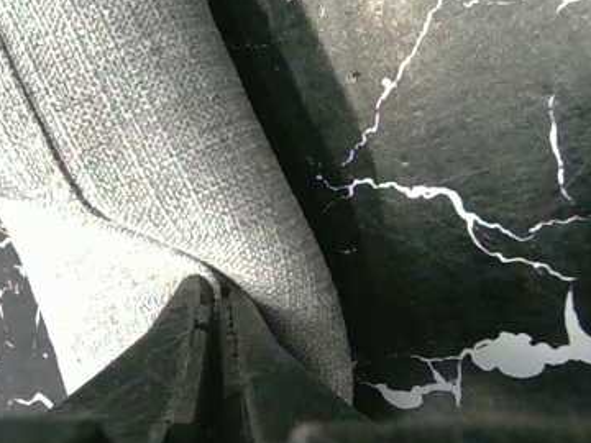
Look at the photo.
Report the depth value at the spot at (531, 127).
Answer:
Roughly 11.3 centimetres from the viewpoint.
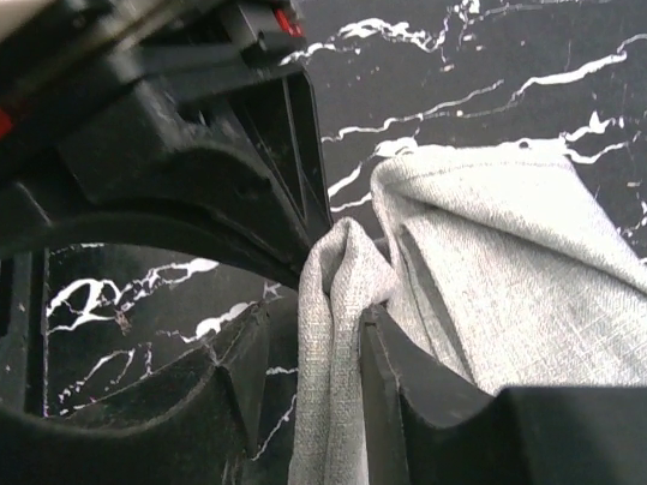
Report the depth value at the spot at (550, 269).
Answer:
Roughly 18.5 centimetres from the viewpoint.
